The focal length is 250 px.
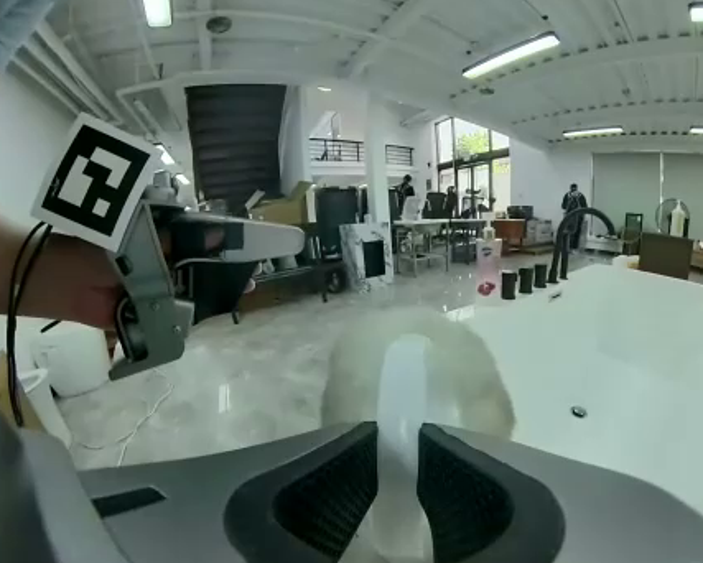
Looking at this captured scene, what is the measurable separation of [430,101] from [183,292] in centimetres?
449.7

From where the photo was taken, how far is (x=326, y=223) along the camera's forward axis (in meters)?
3.336

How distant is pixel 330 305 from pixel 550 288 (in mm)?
2155

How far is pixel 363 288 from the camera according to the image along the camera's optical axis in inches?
115.50

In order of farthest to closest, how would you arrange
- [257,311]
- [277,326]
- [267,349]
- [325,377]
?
[257,311], [277,326], [267,349], [325,377]

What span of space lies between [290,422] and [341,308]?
59.91 inches

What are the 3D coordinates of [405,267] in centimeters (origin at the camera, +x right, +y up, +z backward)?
(88.0, 23.8, -400.5)

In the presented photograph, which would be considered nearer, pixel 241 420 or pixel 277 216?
pixel 241 420

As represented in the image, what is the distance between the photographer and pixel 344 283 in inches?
127.42

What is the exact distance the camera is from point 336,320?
86.83 inches

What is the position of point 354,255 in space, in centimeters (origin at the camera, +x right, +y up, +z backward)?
(3.5, 29.6, -289.5)

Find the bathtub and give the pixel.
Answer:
[661, 384]

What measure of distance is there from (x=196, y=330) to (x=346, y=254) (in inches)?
73.51

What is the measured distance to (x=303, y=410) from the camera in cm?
109.5

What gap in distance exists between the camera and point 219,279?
8.89 inches

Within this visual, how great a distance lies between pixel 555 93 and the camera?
252.6 centimetres

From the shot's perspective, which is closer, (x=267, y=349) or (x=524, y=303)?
(x=524, y=303)

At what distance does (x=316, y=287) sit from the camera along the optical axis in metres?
3.243
